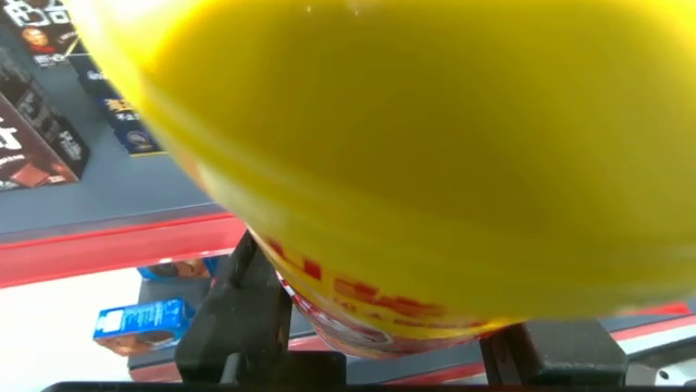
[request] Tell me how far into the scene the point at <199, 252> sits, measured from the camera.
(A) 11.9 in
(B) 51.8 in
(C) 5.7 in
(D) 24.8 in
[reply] A
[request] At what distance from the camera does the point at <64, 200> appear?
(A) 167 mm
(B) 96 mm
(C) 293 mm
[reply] C
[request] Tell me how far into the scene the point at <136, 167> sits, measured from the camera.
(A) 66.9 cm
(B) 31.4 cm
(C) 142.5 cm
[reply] B
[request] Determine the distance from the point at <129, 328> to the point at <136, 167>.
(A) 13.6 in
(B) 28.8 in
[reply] A
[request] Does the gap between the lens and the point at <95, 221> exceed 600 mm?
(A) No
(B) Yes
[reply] A
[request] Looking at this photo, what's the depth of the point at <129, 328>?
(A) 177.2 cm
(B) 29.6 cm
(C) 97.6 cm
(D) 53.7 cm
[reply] D
